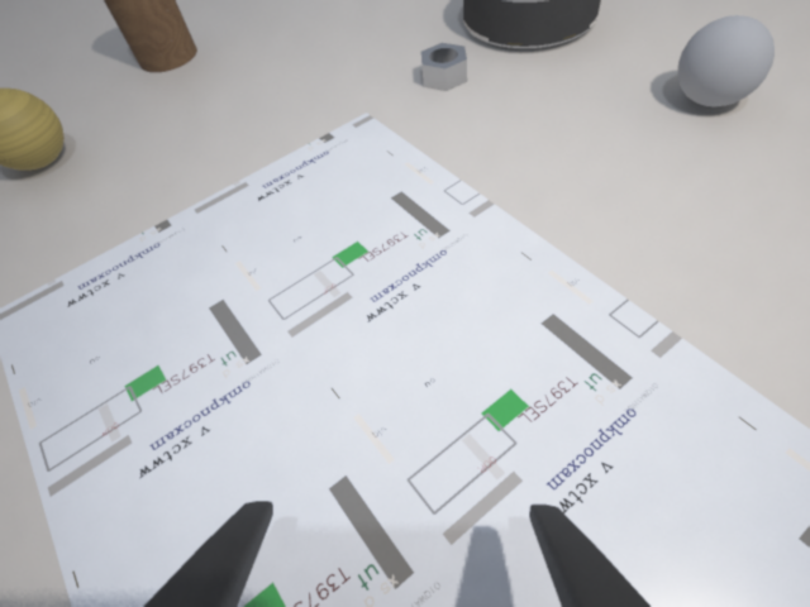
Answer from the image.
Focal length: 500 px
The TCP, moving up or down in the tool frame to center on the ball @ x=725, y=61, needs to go 5.4 in up.
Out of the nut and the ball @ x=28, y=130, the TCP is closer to the nut.
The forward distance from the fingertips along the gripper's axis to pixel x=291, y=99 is 8.4 in.
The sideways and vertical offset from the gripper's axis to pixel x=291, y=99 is 2.7 in left and 5.3 in up.
